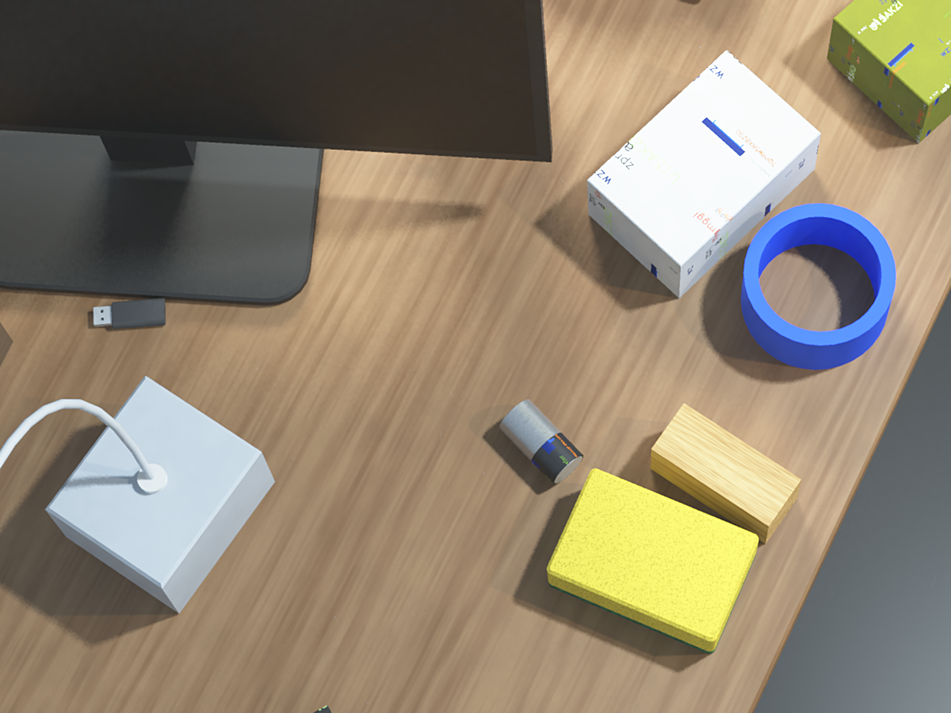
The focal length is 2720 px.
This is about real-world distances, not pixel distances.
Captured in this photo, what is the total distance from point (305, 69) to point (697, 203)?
0.27 meters

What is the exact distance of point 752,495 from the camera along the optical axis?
64.66 inches

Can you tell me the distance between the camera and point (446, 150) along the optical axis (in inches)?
66.25

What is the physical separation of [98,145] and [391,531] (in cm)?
32.4

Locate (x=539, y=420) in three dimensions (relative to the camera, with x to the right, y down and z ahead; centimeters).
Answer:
(4.0, 4.0, 168.4)

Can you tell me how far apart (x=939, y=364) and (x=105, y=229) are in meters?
1.14

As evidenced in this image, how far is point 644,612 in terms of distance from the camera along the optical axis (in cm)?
163.0

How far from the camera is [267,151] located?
176.7 cm

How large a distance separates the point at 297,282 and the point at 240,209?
6.4 cm

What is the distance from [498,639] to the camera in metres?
1.67

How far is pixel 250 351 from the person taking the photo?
1735 mm

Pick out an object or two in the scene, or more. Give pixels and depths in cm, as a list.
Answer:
- box (702,173): 169.3 cm
- sponge (652,561): 163.8 cm

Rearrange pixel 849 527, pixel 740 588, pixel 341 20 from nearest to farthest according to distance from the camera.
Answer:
pixel 341 20
pixel 740 588
pixel 849 527

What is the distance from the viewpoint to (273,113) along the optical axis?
1.65 metres

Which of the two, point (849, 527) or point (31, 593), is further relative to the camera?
point (849, 527)

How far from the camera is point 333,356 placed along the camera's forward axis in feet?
5.68

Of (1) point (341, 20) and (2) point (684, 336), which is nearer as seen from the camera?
(1) point (341, 20)

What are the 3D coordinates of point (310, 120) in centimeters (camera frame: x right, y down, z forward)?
(-10.1, -14.4, 165.3)
